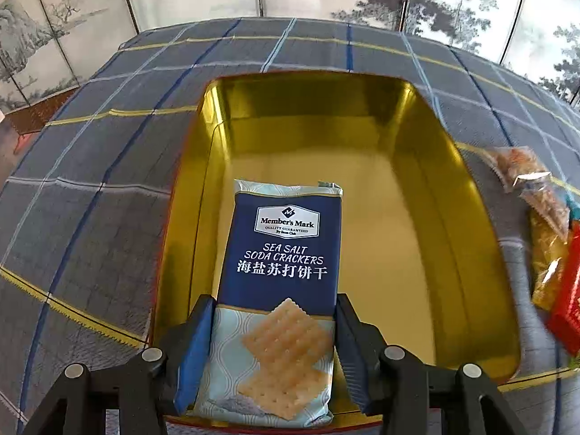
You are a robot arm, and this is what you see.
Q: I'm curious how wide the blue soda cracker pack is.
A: A grasp on the blue soda cracker pack requires a jaw opening of about 4.8 cm.
